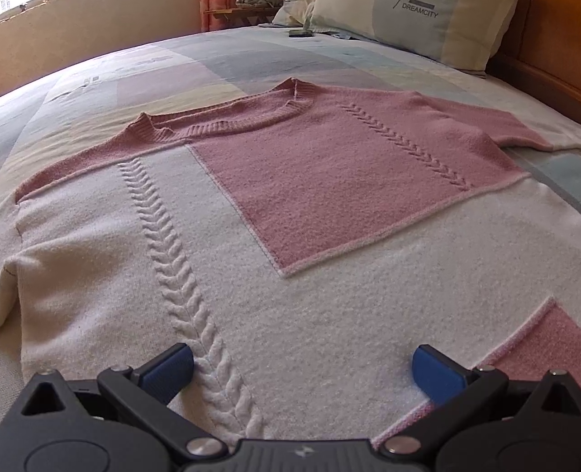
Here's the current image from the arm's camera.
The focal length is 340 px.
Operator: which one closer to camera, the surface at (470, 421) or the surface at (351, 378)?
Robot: That's the surface at (470, 421).
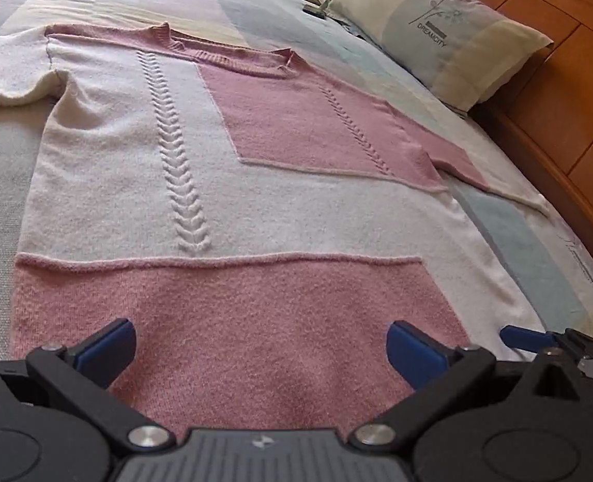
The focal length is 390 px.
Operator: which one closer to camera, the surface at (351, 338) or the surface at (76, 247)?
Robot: That's the surface at (76, 247).
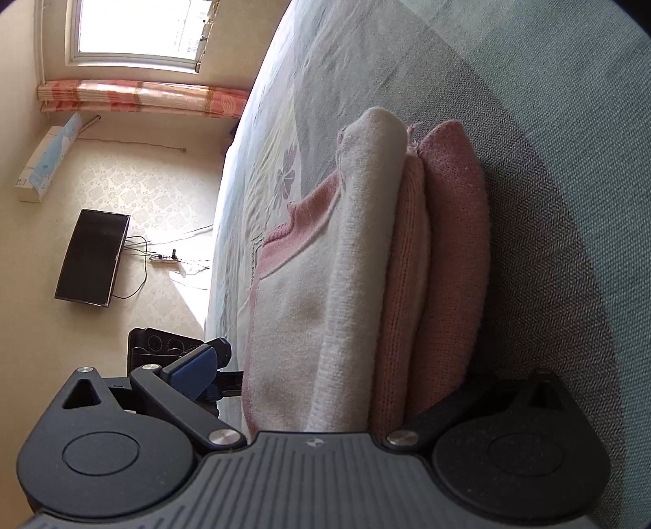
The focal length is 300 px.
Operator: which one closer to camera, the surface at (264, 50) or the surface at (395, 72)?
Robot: That's the surface at (395, 72).
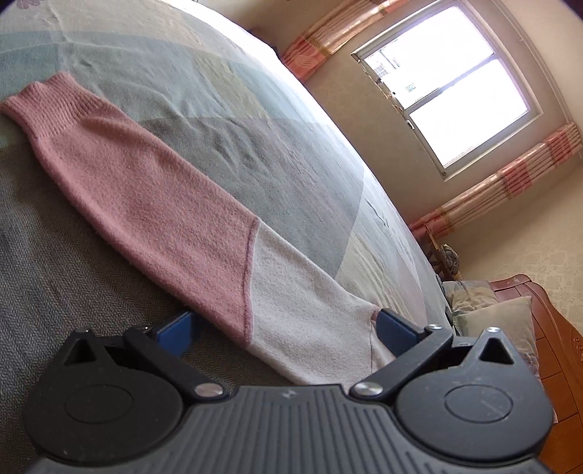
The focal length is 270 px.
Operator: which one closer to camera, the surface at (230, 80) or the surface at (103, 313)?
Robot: That's the surface at (103, 313).
